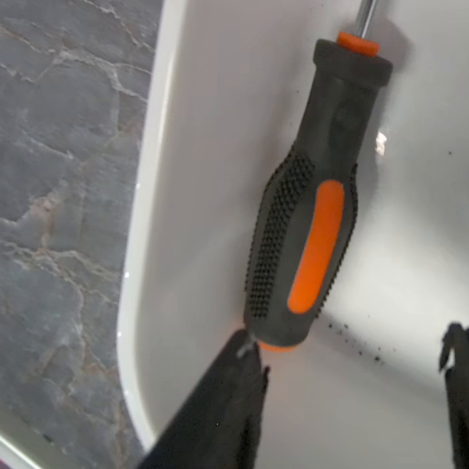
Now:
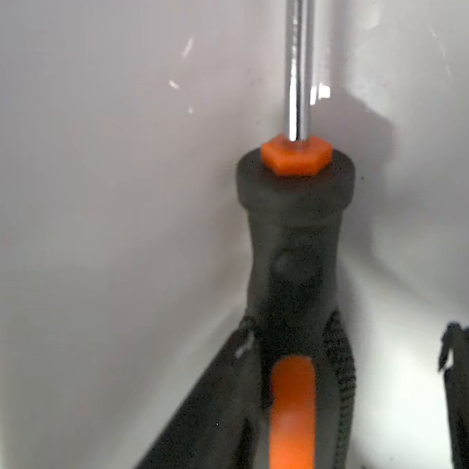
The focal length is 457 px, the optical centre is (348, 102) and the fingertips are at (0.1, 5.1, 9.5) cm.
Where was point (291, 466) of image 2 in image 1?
[314, 263]
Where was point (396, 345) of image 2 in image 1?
[382, 218]
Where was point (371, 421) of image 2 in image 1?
[356, 282]
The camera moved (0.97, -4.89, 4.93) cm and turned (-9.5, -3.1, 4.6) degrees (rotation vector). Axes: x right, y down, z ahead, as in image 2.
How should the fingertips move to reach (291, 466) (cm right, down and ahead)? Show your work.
Same point in image 1: (314, 263)
Lens distortion: small
Without the rotation = (314, 263) rotated by (9.5, 3.1, -4.6) degrees = (349, 183)
Shift in y = 183 - 466 = -283 px
Pixels from centre = 183 - 102 = 81 px
Depth = (focal length * move down - pixels from centre * move ahead) / shift = (457 * (-4.89) - 81 * 4.93) / (-283) = (-2234.73 - 399.33) / (-283) = -2634.06 / (-283) = 9.3 cm
Right of the camera: about -1.2 cm
Down from the camera: about 6.9 cm
From the fingertips = (right, down, depth) - fingertips = (-1.2, 6.9, 9.3) - (0.1, 5.1, 9.5) = (-1.3, 1.8, -0.2) cm
Between the fingers? maybe
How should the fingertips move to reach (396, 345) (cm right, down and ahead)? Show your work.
Same point in image 1: (382, 218)
Lens distortion: small
Without the rotation = (382, 218) rotated by (9.5, 3.1, -4.6) degrees = (412, 136)
Shift in y = 136 - 345 = -209 px
Pixels from centre = 136 - 102 = 34 px
Depth = (focal length * move down - pixels from centre * move ahead) / shift = (457 * (-4.89) - 34 * 4.93) / (-209) = (-2234.73 - 167.62) / (-209) = -2402.35 / (-209) = 11.5 cm
Right of the camera: about 1.2 cm
Down from the camera: about 5.7 cm
From the fingertips = (right, down, depth) - fingertips = (1.2, 5.7, 11.5) - (0.1, 5.1, 9.5) = (1.1, 0.6, 2.0) cm
Between the fingers? maybe
